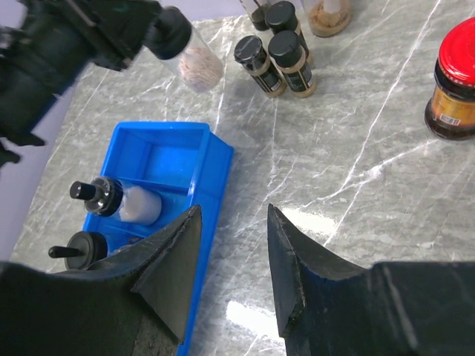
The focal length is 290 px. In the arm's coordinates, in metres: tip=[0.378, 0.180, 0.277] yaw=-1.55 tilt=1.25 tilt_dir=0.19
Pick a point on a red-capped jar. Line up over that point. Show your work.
Red-capped jar: pixel (450, 107)
Going straight down, the gripper lands at: (333, 251)
Gap right in the image: about 0.141 m
Gap up in the image: about 0.128 m
Image right, in the arm's axes = (cos(yaw), sin(yaw)) = (cos(-1.55), sin(-1.55)) = (0.021, -1.000)
Image up, in the arm's axes = (-sin(yaw), cos(yaw)) = (1.000, 0.021)
Move = gap right * image right + gap up * image up = 0.141 * (0.021, -1.000) + 0.128 * (1.000, 0.021) = (0.131, -0.138) m
Target = tip + move = (0.378, 0.180) + (0.131, -0.138) = (0.509, 0.042) m
Distance to move = sqrt(0.131^2 + (-0.138)^2) = 0.190 m
Already lined up (within 0.02 m)? 0.190 >= 0.02, so no
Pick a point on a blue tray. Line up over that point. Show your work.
Blue tray: pixel (177, 159)
Going straight down, the gripper lands at: (333, 251)
Gap right in the image: about -0.256 m
Gap up in the image: about 0.166 m
Image right, in the arm's axes = (cos(yaw), sin(yaw)) = (cos(-1.55), sin(-1.55)) = (0.021, -1.000)
Image up, in the arm's axes = (-sin(yaw), cos(yaw)) = (1.000, 0.021)
Move = gap right * image right + gap up * image up = -0.256 * (0.021, -1.000) + 0.166 * (1.000, 0.021) = (0.161, 0.259) m
Target = tip + move = (0.378, 0.180) + (0.161, 0.259) = (0.539, 0.439) m
Distance to move = sqrt(0.161^2 + 0.259^2) = 0.305 m
Already lined up (within 0.02 m)? 0.305 >= 0.02, so no
